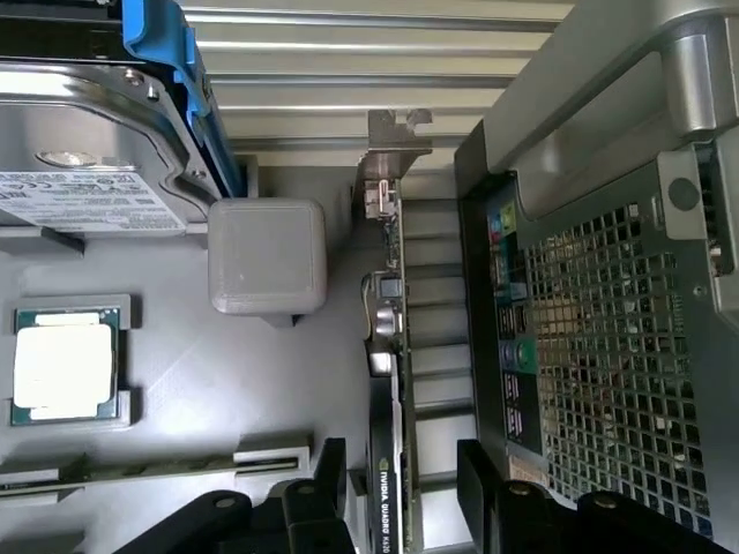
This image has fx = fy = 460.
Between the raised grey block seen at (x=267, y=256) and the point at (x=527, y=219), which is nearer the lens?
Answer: The raised grey block seen at (x=267, y=256)
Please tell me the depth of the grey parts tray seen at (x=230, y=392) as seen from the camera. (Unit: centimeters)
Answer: 23.7cm
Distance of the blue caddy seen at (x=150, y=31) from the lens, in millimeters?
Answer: 99mm
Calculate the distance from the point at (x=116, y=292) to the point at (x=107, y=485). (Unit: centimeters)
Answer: 9.5cm
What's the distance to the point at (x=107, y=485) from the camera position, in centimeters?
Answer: 21.8cm
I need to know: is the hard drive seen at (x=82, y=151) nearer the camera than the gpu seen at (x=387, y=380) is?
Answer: Yes
